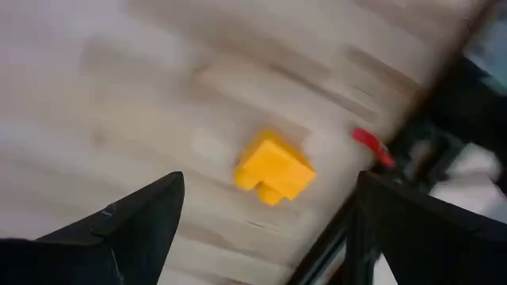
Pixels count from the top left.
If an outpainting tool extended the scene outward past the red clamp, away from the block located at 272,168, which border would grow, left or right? right
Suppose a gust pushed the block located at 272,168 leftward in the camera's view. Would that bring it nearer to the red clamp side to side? no
